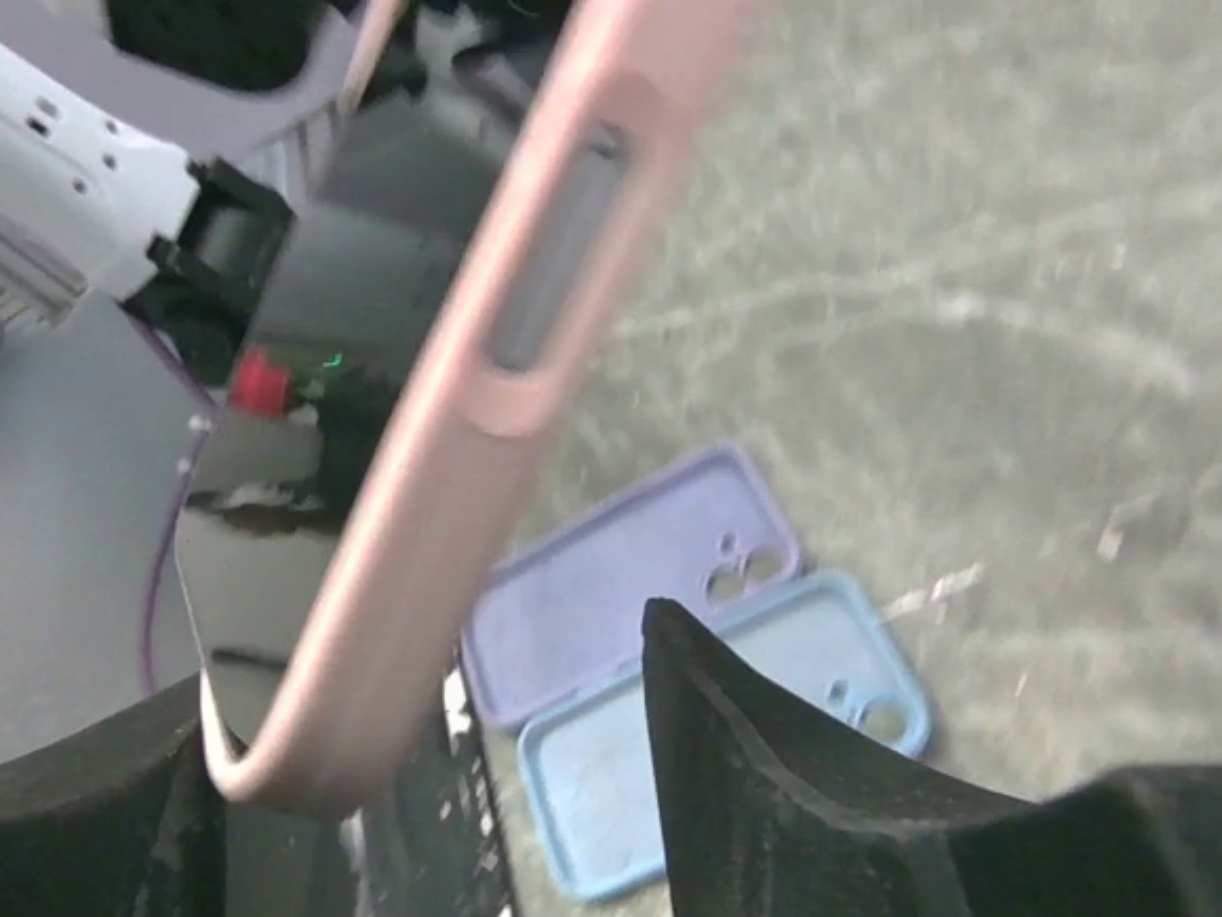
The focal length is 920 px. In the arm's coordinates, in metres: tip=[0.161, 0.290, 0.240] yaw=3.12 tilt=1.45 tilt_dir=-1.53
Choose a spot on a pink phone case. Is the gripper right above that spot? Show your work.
Pink phone case: at (649, 51)
Where the gripper would land: (789, 865)
Error right in the image ≈ 0.056 m (measured parallel to the ground, though from here the point appears left of the landing spot)
Error up in the image ≈ -0.006 m (measured parallel to the ground, though from here the point appears above the landing spot)
Image right, in the arm's axes = (cos(yaw), sin(yaw)) = (cos(3.12), sin(3.12)) = (-1.000, 0.022)
Image up, in the arm's axes = (-sin(yaw), cos(yaw)) = (-0.022, -1.000)
Move = error right · image right + error up · image up = 0.056 · (-1.000, 0.022) + (-0.006) · (-0.022, -1.000) = (-0.056, 0.007) m
New position = tip + move = (0.161, 0.290) + (-0.056, 0.007) = (0.105, 0.297) m
Distance to move = √((-0.056)² + 0.007²) = 0.056 m
Lined up (within 0.02 m)? 0.056 ≥ 0.02, so no
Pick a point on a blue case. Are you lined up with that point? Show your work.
Blue case: at (803, 631)
Where the gripper would land: (789, 865)
Error right in the image ≈ 0.019 m
Error up in the image ≈ 0.084 m
Image right, in the arm's axes = (cos(yaw), sin(yaw)) = (cos(3.12), sin(3.12)) = (-1.000, 0.022)
Image up, in the arm's axes = (-sin(yaw), cos(yaw)) = (-0.022, -1.000)
Move = error right · image right + error up · image up = 0.019 · (-1.000, 0.022) + 0.084 · (-0.022, -1.000) = (-0.021, -0.084) m
New position = tip + move = (0.161, 0.290) + (-0.021, -0.084) = (0.140, 0.206) m
Distance to move = √((-0.021)² + (-0.084)²) = 0.087 m
Lined up (within 0.02 m)? 0.087 ≥ 0.02, so no
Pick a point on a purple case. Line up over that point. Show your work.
Purple case: at (685, 542)
Where the gripper would land: (789, 865)
Error right in the image ≈ -0.024 m
Error up in the image ≈ 0.135 m
Image right, in the arm's axes = (cos(yaw), sin(yaw)) = (cos(3.12), sin(3.12)) = (-1.000, 0.022)
Image up, in the arm's axes = (-sin(yaw), cos(yaw)) = (-0.022, -1.000)
Move = error right · image right + error up · image up = -0.024 · (-1.000, 0.022) + 0.135 · (-0.022, -1.000) = (0.021, -0.136) m
New position = tip + move = (0.161, 0.290) + (0.021, -0.136) = (0.182, 0.154) m
Distance to move = √(0.021² + (-0.136)²) = 0.138 m
Lined up before moving (within 0.02 m)? 0.138 ≥ 0.02, so no
